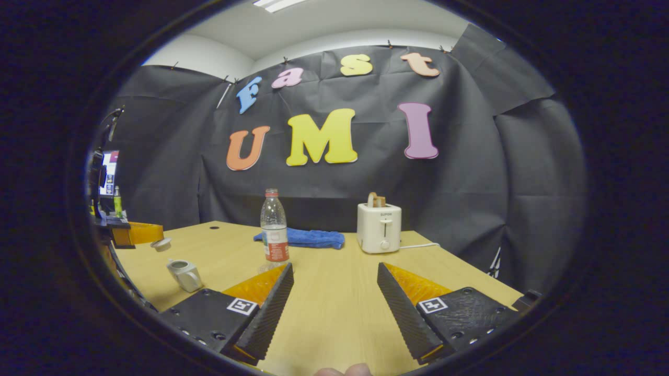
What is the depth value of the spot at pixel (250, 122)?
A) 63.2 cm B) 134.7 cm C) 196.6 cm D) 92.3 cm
D)
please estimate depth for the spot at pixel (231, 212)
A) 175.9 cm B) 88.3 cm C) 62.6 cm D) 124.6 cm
B)
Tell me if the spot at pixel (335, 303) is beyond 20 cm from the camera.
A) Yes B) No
A)
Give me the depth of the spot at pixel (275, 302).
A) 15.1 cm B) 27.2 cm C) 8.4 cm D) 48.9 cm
C)
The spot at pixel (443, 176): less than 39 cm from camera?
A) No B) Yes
A)
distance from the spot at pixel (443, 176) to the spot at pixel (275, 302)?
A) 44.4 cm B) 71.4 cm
B)
